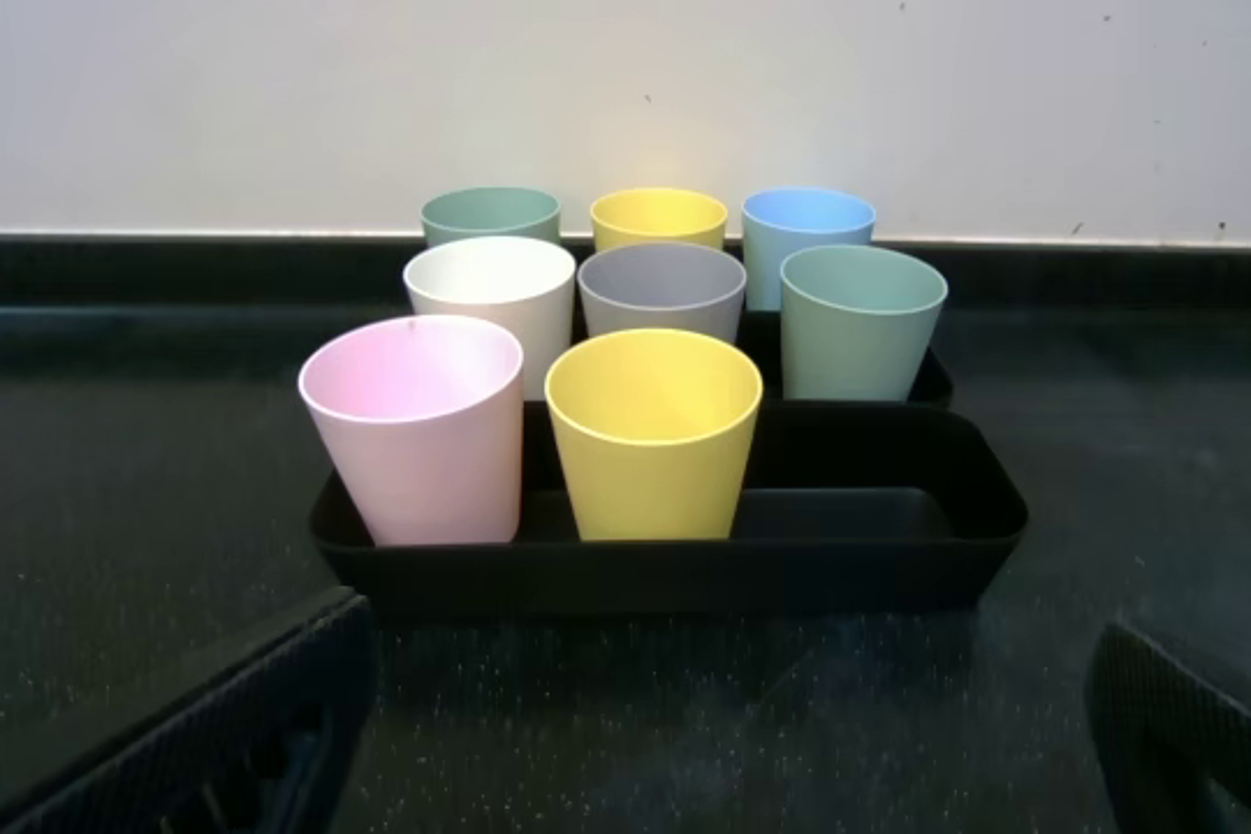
Question: Quick one: is the yellow cup seen at <649, 390> under 30 mm wide? Reply YES or NO.
Answer: NO

